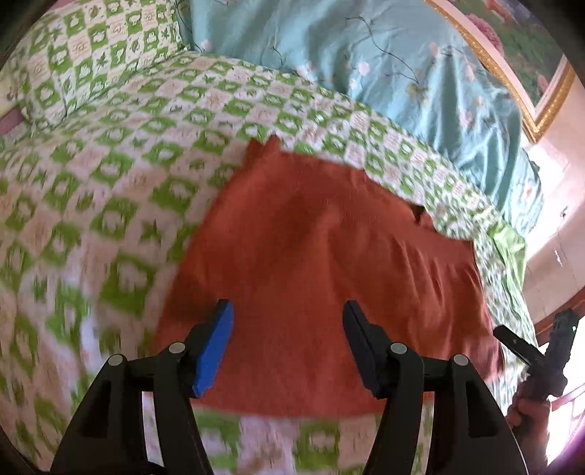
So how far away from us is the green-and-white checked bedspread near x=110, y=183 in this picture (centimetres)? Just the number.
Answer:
16.4
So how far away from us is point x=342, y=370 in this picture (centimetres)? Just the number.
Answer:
15.3
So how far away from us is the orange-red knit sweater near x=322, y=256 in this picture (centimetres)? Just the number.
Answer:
19.9
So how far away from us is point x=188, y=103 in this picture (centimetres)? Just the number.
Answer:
26.5
